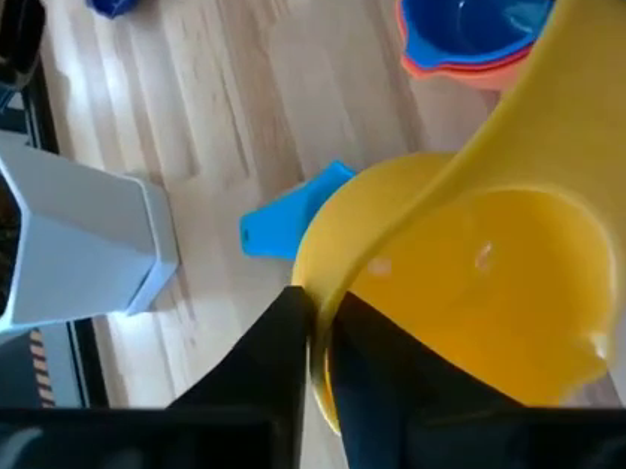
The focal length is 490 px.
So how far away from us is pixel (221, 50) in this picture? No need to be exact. roughly 15 inches
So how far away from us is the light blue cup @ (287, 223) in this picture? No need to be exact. roughly 12 inches
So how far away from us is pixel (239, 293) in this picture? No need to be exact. roughly 15 inches
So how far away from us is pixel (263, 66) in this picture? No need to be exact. roughly 14 inches
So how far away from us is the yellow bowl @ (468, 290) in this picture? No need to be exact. roughly 5 inches
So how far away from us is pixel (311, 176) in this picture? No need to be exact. roughly 13 inches
